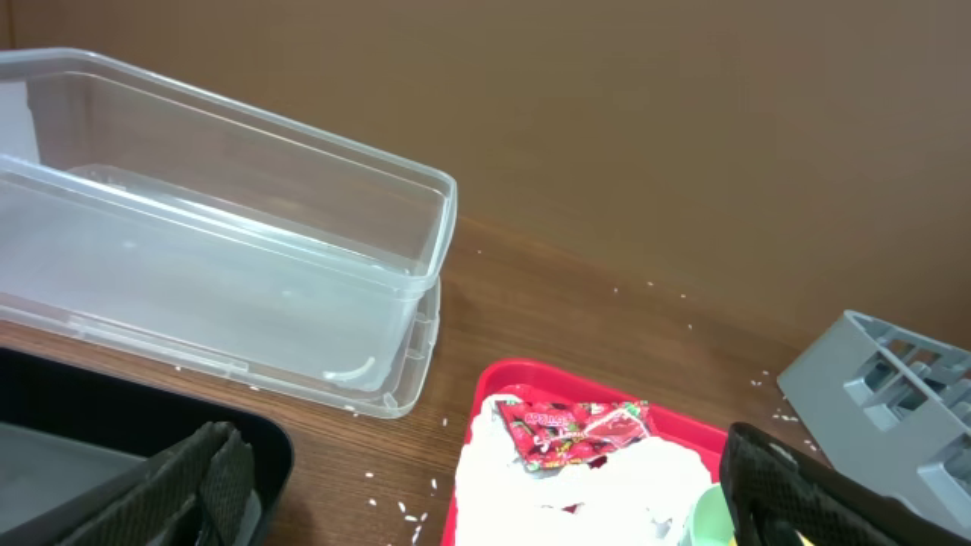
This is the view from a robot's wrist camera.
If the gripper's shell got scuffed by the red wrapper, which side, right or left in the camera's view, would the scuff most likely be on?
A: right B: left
A
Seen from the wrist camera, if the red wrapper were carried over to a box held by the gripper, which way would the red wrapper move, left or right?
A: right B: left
B
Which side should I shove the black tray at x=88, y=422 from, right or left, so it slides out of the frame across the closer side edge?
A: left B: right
B
